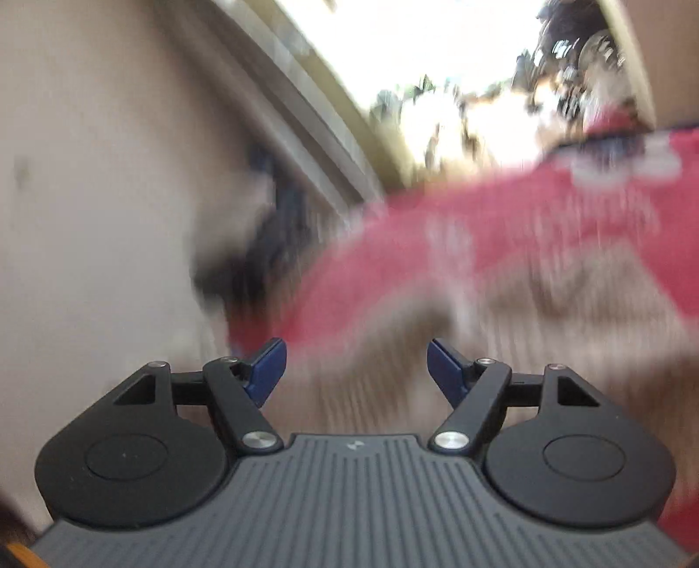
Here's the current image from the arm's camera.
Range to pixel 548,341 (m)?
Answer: about 0.290 m
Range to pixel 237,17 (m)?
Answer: about 1.164 m
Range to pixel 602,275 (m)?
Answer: about 0.291 m
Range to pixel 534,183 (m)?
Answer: about 0.478 m
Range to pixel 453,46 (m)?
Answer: about 2.205 m
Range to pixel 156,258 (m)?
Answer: about 1.199 m
